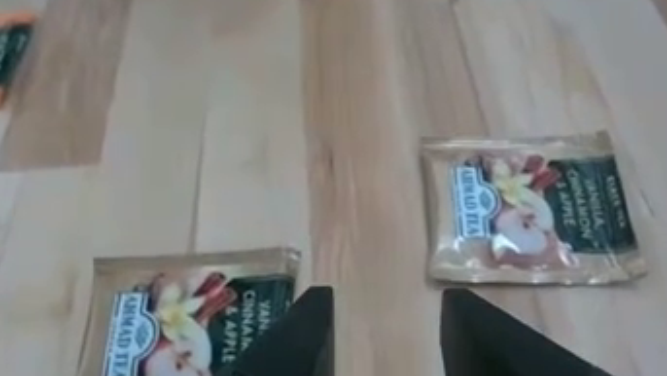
line length the surface at (67,246) to the surface at (465,359): 19.3 cm
the surface at (210,265) z distance from camera: 22.9 cm
estimated depth of the surface at (341,244): 23.7 cm
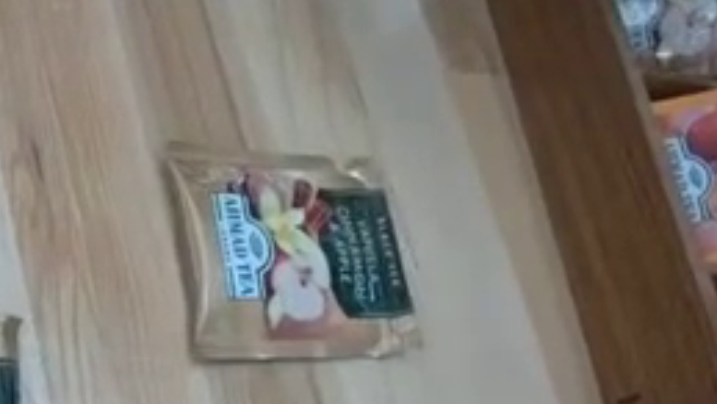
line length the surface at (372,51) to the surface at (377,139): 3.8 cm
the surface at (377,139) z distance from camera: 31.7 cm
estimated depth of the surface at (78,388): 21.4 cm
